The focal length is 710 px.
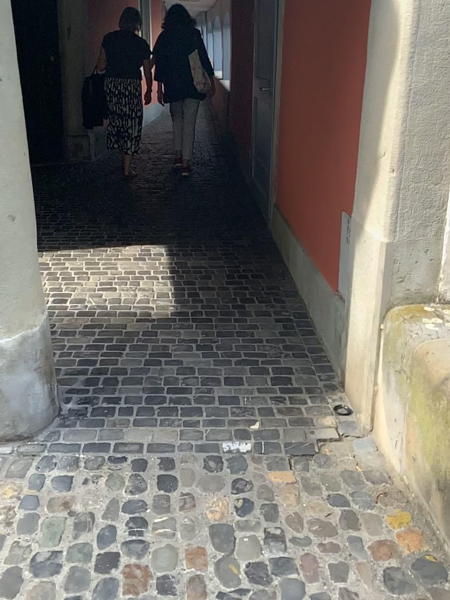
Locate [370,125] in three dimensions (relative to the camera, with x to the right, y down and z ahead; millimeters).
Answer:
(574, -689, 2817)

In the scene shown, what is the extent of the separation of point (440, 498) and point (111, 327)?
207 cm

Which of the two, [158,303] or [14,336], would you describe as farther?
[158,303]

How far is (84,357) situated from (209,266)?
4.93ft

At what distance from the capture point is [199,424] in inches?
113

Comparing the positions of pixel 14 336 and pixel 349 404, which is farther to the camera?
pixel 349 404

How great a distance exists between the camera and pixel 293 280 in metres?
4.42

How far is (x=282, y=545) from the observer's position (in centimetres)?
221

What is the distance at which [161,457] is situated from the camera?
2.65 meters

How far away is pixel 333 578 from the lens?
6.83 ft

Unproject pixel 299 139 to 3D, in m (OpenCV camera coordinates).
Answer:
(0.46, -0.99, 4.39)

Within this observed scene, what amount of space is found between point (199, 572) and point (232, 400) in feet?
3.40

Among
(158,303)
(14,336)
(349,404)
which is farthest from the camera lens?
(158,303)

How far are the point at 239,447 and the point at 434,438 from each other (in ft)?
2.68

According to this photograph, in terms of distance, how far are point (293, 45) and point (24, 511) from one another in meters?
3.36

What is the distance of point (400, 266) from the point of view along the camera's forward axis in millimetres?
2591

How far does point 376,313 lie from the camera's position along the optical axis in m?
2.65

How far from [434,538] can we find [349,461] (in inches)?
20.3

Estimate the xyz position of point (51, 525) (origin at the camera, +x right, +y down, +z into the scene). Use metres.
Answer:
(-0.55, 0.72, 2.27)

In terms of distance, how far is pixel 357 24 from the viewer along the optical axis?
9.86 feet

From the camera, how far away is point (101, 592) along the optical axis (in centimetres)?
201

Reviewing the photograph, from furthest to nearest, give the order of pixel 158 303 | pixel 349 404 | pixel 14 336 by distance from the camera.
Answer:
1. pixel 158 303
2. pixel 349 404
3. pixel 14 336
